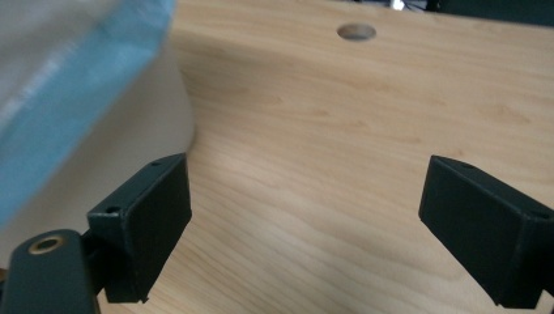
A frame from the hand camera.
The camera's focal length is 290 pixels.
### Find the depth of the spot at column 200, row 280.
7.2 inches

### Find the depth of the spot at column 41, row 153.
5.0 inches

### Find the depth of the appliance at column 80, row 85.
5.1 inches

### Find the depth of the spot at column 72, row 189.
6.3 inches

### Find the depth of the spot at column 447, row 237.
3.3 inches

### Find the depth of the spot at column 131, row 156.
7.5 inches

